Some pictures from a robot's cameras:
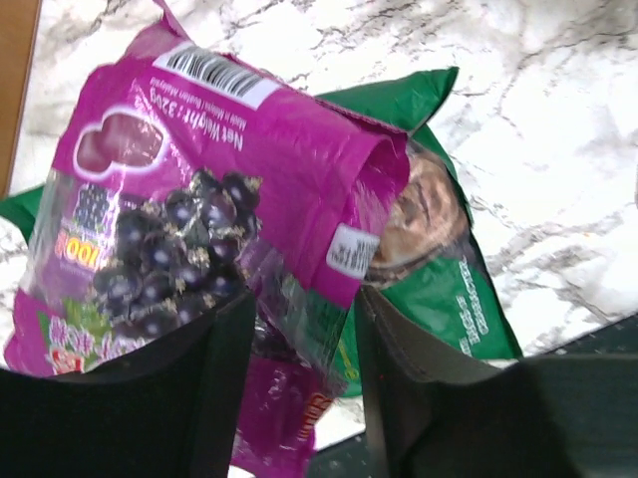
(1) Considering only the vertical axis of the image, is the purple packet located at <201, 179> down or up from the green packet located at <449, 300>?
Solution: up
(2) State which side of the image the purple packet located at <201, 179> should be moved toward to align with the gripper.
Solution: right
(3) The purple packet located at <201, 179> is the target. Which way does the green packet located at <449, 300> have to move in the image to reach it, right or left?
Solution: left
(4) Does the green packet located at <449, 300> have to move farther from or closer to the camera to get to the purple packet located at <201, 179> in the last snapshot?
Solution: closer
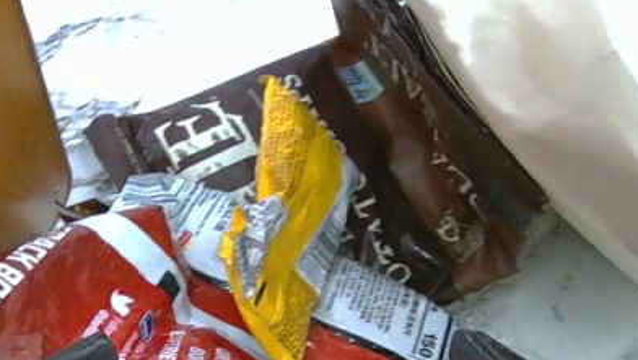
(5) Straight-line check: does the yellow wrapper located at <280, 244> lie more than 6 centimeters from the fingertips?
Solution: yes
